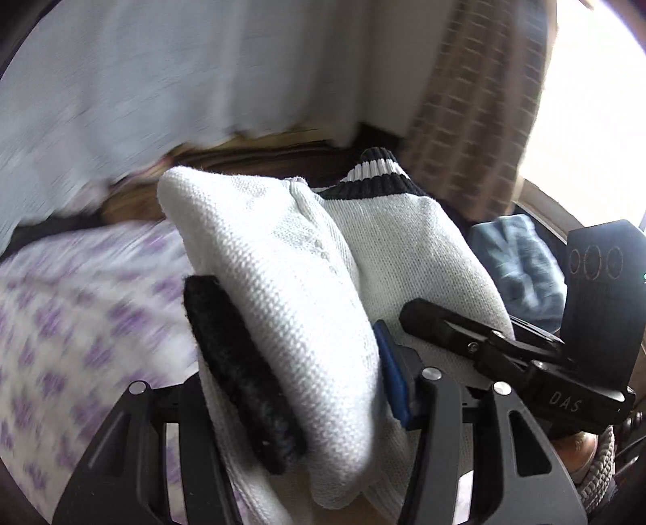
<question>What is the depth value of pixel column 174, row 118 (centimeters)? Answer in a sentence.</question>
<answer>Relative to the camera, pixel column 174, row 118 sits at a depth of 36.2 cm.</answer>
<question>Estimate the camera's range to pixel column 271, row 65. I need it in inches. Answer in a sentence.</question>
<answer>The camera is separated from pixel column 271, row 65 by 16.2 in.</answer>
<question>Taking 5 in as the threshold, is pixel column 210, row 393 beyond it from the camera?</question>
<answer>no</answer>
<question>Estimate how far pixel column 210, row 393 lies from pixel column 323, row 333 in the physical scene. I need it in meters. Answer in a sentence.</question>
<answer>The Euclidean distance from pixel column 323, row 333 to pixel column 210, row 393 measures 0.040 m.</answer>
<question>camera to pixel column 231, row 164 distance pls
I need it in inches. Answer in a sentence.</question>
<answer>The distance from the camera to pixel column 231, row 164 is 21.0 in.</answer>
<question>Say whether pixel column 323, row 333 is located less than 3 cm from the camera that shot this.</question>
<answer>no</answer>
